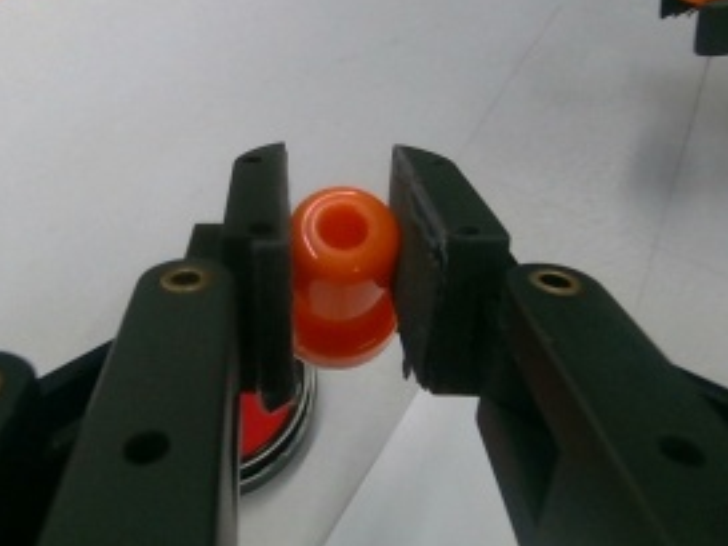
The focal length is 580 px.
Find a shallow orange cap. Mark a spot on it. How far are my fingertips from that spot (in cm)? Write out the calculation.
Where the fingertips would meet: at (324, 225), depth ~ 10.8 cm
Shallow orange cap: at (342, 225), depth ~ 10.3 cm
Forward = object depth - fingertip depth = 10.3 - 10.8 = -0.5 cm
Right of the fingertips ~ 0.3 cm
Down from the fingertips ~ 0.0 cm
Total distance = sqrt(forward**2 + right**2 + down**2) = sqrt((-0.5)**2 + 0.3**2 + 0.0**2) = 0.6 cm
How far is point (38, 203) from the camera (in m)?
0.244
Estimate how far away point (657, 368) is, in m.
0.060
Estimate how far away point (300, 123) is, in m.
0.286
